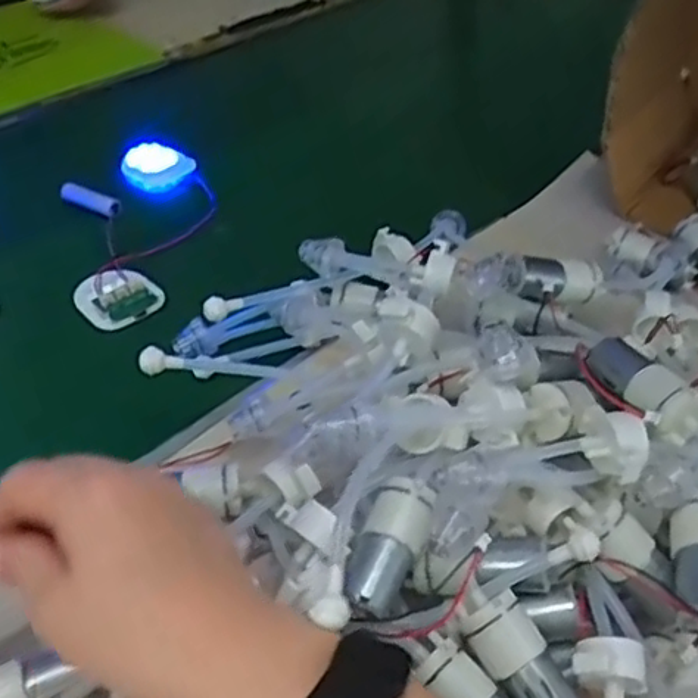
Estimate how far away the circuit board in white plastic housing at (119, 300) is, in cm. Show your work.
Edge pixels: (73, 300), (166, 300)
Real size ≈ 6.3 cm
Size in pixels = 166 - 73 = 93 px
Focal length ≈ 840 px
Depth = focal length · real size / size in pixels = 840 · 6.3 / 93 = 56.9 cm
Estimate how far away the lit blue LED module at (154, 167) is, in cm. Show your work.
Edge pixels: (120, 167), (196, 167)
Real size ≈ 6.4 cm
Size in pixels = 196 - 120 = 76 px
Depth = focal length · real size / size in pixels = 840 · 6.4 / 76 = 70.7 cm
